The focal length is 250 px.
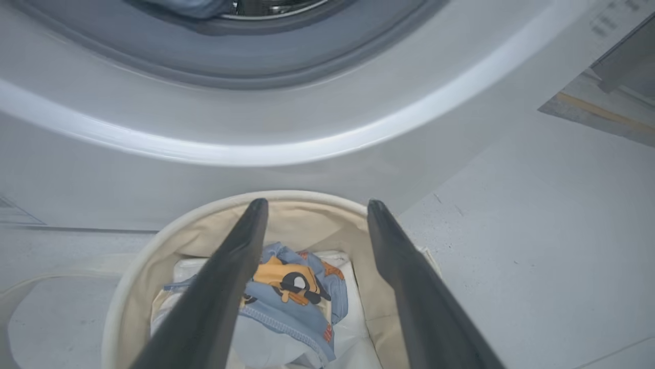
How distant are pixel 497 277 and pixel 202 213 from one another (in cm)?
68.9

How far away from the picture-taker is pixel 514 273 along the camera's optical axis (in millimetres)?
632

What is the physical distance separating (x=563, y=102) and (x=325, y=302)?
1.367 m

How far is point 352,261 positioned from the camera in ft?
1.247

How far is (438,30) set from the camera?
173 millimetres

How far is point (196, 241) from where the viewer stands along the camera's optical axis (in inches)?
11.30

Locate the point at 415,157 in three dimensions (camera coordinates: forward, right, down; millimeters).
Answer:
(280, 100, -24)

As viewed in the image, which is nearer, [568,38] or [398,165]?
[568,38]

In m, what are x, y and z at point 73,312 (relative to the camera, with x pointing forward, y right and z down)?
(0.323, -0.347, 0.182)

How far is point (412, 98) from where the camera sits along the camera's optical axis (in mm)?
224

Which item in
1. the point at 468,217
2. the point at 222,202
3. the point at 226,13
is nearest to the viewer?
the point at 226,13

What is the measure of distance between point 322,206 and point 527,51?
9.63 inches

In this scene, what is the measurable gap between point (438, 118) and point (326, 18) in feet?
0.426

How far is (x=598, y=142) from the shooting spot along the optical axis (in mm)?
1109

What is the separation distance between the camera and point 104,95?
19.2 centimetres

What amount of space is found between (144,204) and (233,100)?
0.702ft

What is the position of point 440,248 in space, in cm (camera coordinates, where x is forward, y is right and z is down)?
(59.9, 27.4, 16.7)

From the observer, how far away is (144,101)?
203 mm

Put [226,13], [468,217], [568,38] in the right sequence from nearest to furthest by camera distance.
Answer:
[568,38], [226,13], [468,217]

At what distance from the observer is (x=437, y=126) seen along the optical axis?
0.234m

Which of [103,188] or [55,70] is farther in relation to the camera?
[103,188]

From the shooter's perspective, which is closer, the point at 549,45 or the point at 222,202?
the point at 549,45

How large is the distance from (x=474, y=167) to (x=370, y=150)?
690 mm
